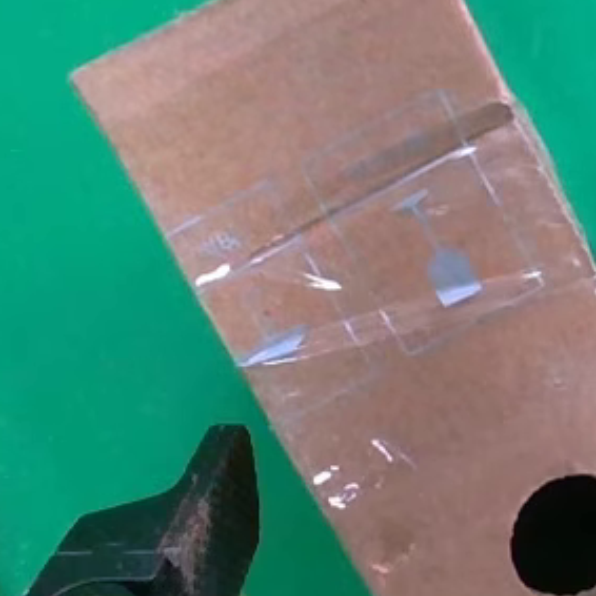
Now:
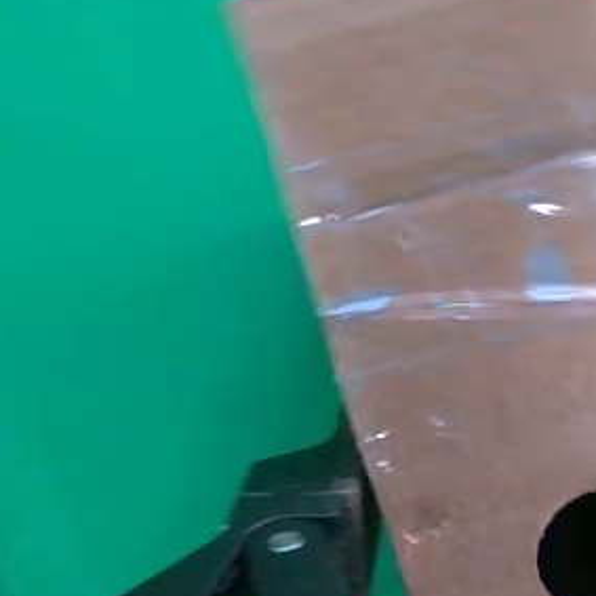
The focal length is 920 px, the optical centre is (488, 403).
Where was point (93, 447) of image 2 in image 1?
[98, 444]
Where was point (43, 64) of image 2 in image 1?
[44, 60]
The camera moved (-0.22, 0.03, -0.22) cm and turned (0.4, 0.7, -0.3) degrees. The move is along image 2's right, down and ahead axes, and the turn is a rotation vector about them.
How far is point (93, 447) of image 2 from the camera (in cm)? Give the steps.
Match in image 1: (98, 444)
Lens distortion: small
Without the rotation = (98, 444) rotated by (-0.4, -0.7, 0.3) degrees = (84, 449)
Shift in x = 84 - 93 = -9 px, too small to triangulate
Depth by eye ≈ 36.0 cm
